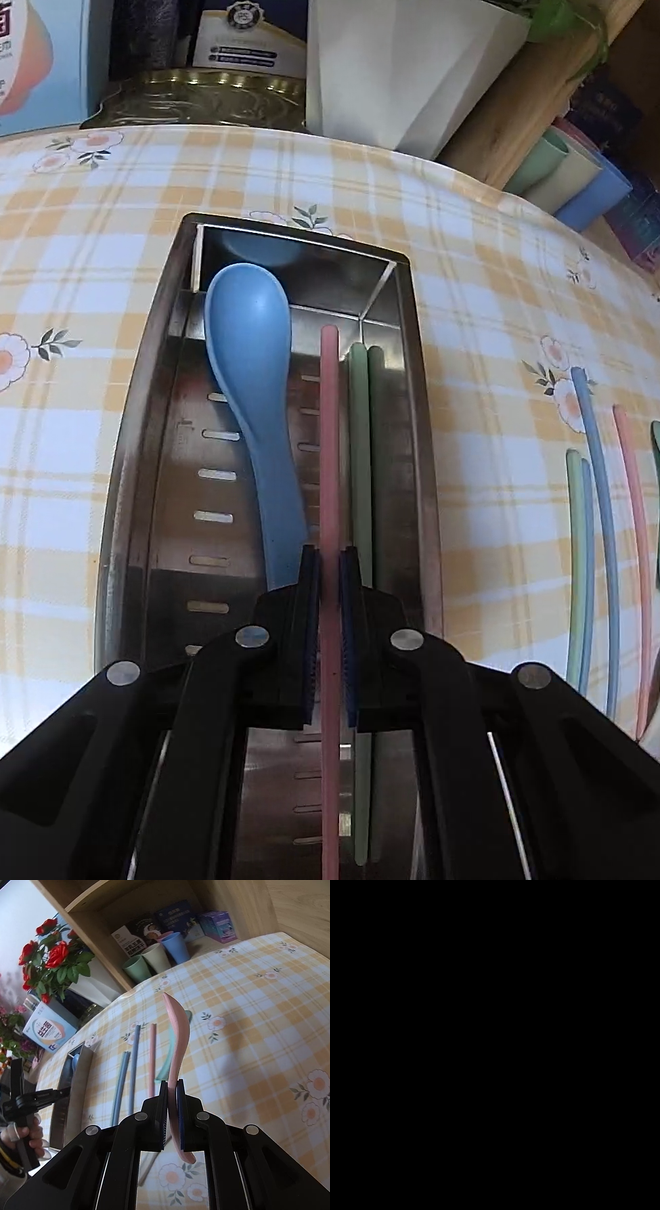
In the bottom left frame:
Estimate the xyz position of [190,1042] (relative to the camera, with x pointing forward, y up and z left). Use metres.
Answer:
(0.243, 0.004, -0.040)

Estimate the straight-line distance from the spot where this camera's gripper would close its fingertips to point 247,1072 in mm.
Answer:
103

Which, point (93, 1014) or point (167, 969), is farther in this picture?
point (93, 1014)

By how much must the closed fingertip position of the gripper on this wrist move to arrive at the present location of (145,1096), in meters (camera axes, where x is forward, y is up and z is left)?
(0.103, -0.040, 0.038)

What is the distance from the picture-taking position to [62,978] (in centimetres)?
33.0

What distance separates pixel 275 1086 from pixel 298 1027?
0.10 metres

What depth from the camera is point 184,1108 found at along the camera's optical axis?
83mm

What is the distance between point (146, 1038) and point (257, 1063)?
206mm

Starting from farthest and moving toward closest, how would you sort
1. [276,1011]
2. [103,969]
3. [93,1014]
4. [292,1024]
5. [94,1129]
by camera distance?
[93,1014]
[103,969]
[276,1011]
[292,1024]
[94,1129]

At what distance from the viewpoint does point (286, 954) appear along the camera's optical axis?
0.24m

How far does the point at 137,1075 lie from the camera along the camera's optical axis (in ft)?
0.87

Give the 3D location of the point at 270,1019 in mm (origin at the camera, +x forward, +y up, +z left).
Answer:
(191, 39, -155)

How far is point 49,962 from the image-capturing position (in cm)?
27.0

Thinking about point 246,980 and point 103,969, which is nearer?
point 246,980

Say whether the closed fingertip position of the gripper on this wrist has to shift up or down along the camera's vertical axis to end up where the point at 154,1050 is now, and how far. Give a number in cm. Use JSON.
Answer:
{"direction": "up", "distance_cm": 2.9}

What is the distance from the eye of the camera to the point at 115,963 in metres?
0.40

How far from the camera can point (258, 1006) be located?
0.21 metres

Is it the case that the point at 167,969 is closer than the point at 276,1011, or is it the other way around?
the point at 276,1011

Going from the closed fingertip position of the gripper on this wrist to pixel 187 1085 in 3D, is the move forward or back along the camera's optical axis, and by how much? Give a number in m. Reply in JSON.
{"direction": "forward", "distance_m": 0.077}

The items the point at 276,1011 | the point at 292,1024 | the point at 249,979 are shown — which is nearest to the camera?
the point at 292,1024

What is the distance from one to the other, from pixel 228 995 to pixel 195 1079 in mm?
166

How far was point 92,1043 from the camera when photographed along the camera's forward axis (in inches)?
16.68

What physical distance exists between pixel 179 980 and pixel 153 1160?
385 mm

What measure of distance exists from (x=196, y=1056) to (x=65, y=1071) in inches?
13.94

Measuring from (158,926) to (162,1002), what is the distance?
1.235 ft

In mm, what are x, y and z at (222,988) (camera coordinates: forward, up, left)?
(279, 113, -113)

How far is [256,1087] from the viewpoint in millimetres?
154
